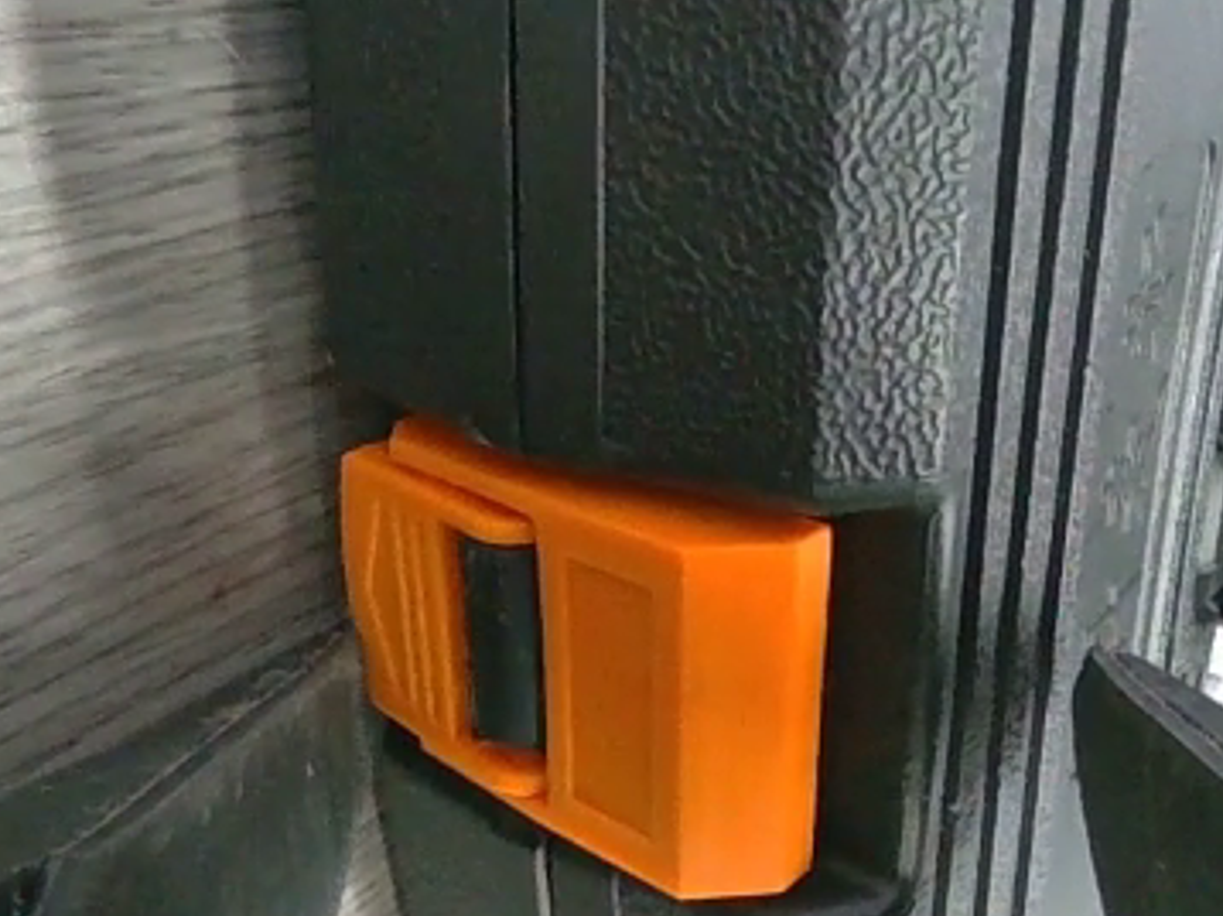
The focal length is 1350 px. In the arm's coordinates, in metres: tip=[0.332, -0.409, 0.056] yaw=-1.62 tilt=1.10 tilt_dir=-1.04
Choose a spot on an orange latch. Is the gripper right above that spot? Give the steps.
Orange latch: pixel (681, 603)
Spot straight below the gripper: (718, 666)
Offset right in the image ≈ -0.029 m
Offset up in the image ≈ 0.024 m
Image right, in the arm's axes = (cos(yaw), sin(yaw)) = (cos(-1.62), sin(-1.62)) = (-0.049, -0.999)
Image up, in the arm's axes = (-sin(yaw), cos(yaw)) = (0.999, -0.049)
Move = offset right * image right + offset up * image up = -0.029 * (-0.049, -0.999) + 0.024 * (0.999, -0.049) = (0.025, 0.028) m
Goal = tip + move = (0.332, -0.409) + (0.025, 0.028) = (0.357, -0.381) m
Distance to move = sqrt(0.025^2 + 0.028^2) = 0.038 m
Lined up (within 0.02 m)? 0.038 >= 0.02, so no
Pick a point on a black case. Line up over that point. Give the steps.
Black case: pixel (811, 63)
Spot straight below the gripper: (718, 666)
Offset right in the image ≈ -0.025 m (as if seen from straight overhead; perspective puts the point's pixel right of the landing spot)
Offset up in the image ≈ 0.066 m
Image right, in the arm's axes = (cos(yaw), sin(yaw)) = (cos(-1.62), sin(-1.62)) = (-0.049, -0.999)
Image up, in the arm's axes = (-sin(yaw), cos(yaw)) = (0.999, -0.049)
Move = offset right * image right + offset up * image up = -0.025 * (-0.049, -0.999) + 0.066 * (0.999, -0.049) = (0.067, 0.022) m
Goal = tip + move = (0.332, -0.409) + (0.067, 0.022) = (0.399, -0.387) m
Distance to move = sqrt(0.067^2 + 0.022^2) = 0.071 m
Lined up already (within 0.02 m)? 0.071 >= 0.02, so no
